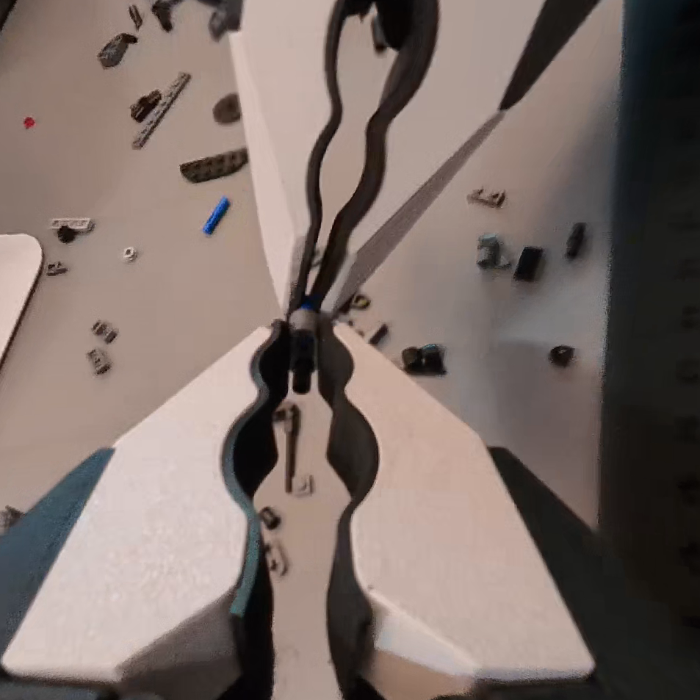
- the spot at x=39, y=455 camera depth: 0.301m.
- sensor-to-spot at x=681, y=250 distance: 0.238m.
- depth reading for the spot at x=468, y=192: 0.302m.
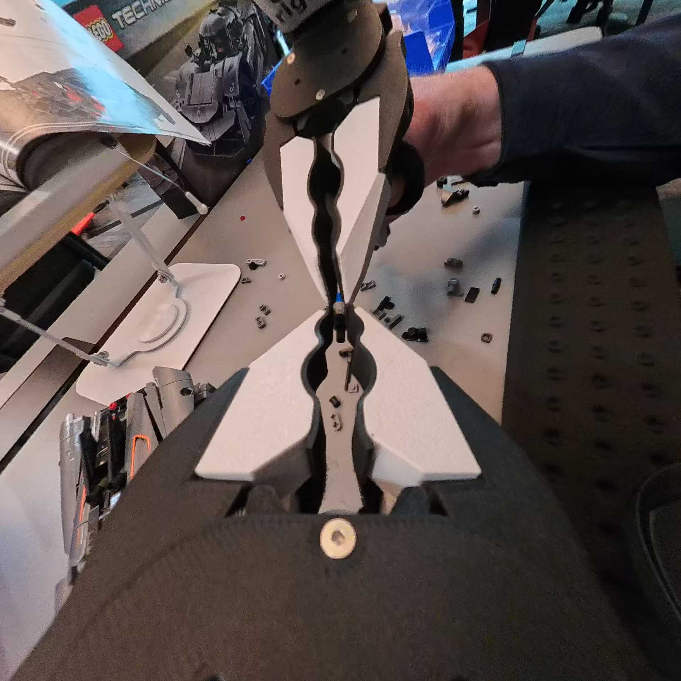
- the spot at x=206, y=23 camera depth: 0.473m.
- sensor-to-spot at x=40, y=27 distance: 0.265m.
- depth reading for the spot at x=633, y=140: 0.224m.
